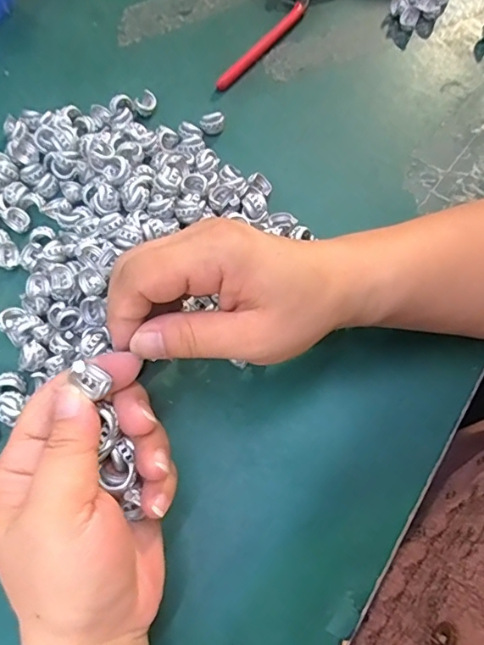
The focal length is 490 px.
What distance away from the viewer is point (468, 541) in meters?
0.21

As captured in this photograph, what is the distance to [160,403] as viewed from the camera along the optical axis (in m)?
0.28

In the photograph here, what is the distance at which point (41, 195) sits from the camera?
1.102 ft

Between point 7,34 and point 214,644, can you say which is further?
point 7,34

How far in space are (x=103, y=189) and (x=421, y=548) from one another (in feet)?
0.91

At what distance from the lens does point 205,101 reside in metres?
0.37

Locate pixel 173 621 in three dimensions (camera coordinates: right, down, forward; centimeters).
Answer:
(-3.4, 14.8, 23.8)

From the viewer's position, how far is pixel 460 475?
281 millimetres

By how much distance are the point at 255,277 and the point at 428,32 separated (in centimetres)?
31.6

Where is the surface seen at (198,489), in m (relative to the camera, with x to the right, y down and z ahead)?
(-0.023, 0.090, 0.263)

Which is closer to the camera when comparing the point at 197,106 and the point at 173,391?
the point at 173,391

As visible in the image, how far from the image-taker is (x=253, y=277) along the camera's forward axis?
203 millimetres

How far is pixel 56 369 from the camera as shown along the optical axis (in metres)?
0.28

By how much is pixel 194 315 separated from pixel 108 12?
331mm

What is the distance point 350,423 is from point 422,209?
15.6 cm

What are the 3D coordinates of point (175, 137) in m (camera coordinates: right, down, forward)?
(-0.047, -0.130, 0.350)

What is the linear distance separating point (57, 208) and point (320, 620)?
0.29m

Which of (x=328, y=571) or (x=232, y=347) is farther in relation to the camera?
(x=328, y=571)

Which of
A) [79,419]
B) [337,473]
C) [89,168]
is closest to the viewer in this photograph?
[79,419]

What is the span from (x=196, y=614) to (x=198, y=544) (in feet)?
0.10

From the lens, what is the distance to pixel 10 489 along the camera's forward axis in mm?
185

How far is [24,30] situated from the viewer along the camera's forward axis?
1.314ft

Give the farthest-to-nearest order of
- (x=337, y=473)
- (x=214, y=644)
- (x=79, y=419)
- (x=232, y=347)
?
1. (x=337, y=473)
2. (x=214, y=644)
3. (x=232, y=347)
4. (x=79, y=419)
